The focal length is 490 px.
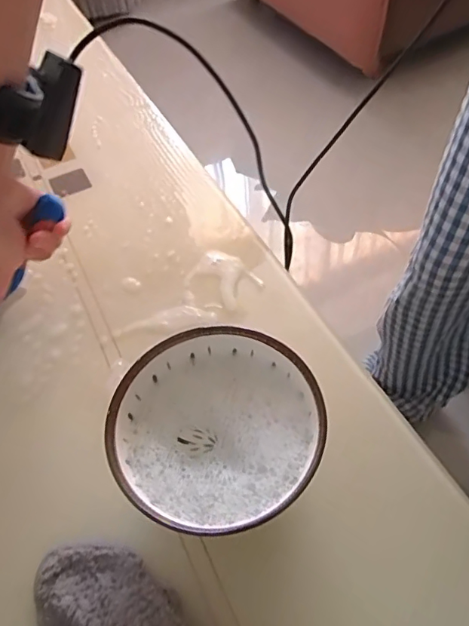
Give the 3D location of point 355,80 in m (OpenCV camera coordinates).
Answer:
(0.409, -0.785, 1.651)

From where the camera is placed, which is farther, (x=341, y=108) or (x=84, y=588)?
(x=341, y=108)

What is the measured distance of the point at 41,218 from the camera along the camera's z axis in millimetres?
378

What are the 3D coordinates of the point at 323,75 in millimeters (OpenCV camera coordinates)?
(308, -818, 1687)

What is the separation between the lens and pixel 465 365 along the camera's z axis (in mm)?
628

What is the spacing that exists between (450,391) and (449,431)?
22.1 cm

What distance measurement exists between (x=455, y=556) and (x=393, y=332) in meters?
0.329

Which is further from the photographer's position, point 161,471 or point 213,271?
point 213,271

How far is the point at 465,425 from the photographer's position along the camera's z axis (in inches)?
32.94

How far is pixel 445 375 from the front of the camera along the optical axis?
657 millimetres

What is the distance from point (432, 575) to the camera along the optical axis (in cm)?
30.5

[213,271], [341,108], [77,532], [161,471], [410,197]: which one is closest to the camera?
[161,471]

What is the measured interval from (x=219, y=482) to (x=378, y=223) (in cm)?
136.0

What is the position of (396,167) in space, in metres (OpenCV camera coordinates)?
(0.486, -0.436, 1.471)

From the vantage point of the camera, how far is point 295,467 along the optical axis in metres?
0.283

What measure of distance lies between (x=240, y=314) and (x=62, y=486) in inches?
7.46

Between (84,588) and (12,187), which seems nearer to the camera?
(84,588)

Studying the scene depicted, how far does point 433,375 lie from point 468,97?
380mm

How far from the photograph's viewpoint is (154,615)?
0.857 feet

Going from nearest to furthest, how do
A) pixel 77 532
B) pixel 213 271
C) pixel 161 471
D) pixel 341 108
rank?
pixel 161 471, pixel 77 532, pixel 213 271, pixel 341 108

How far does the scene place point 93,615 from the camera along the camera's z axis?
27.5cm

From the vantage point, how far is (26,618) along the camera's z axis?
0.293 metres
